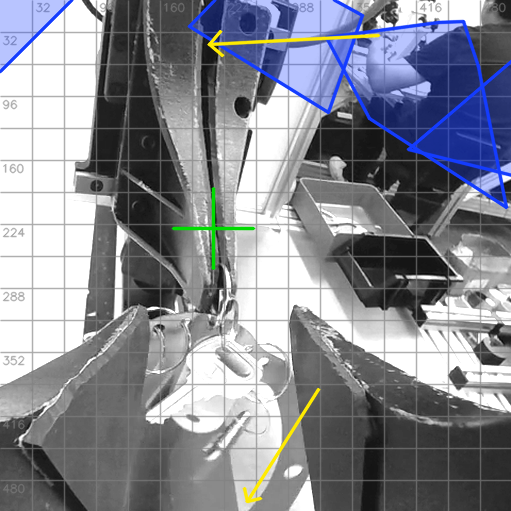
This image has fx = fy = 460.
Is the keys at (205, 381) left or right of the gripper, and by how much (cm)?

0.6 left

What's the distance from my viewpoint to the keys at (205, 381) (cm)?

16.5

